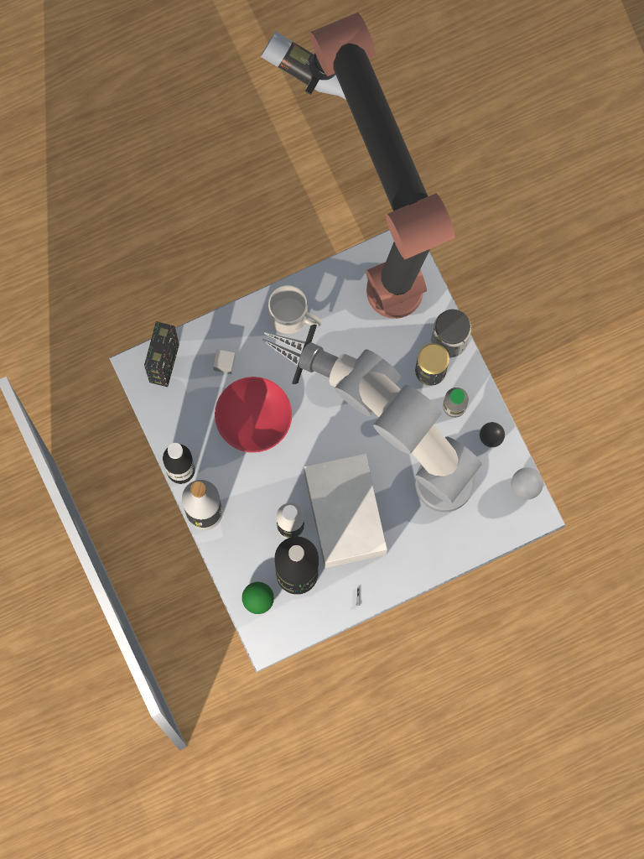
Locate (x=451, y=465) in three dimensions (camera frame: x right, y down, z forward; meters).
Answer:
(0.260, 0.073, 4.993)

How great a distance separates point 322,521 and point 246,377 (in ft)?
1.15

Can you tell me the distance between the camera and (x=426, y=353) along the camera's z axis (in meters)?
5.14

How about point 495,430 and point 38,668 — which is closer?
point 495,430

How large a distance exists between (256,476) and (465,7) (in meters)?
1.73

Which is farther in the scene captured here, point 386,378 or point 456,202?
point 456,202

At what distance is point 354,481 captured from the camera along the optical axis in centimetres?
513.2

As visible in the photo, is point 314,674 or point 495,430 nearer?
point 495,430

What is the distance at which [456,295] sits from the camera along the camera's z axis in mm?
6223

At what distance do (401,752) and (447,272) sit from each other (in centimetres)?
120.2

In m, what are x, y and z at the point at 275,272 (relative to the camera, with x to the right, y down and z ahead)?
(-0.117, -0.394, 6.232)

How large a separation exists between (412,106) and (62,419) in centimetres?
119.3

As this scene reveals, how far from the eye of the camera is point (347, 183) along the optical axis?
6.28 metres

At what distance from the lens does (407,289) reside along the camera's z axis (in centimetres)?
513.0

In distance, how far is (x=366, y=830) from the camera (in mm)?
5973

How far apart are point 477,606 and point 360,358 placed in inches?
47.66

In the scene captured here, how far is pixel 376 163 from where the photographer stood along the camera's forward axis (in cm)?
465.0

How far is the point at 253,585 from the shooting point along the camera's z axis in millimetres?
5119

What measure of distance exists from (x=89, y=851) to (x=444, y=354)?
5.378 ft

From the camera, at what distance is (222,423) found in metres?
5.22

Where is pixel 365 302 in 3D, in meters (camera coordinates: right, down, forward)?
(0.092, -0.270, 5.289)
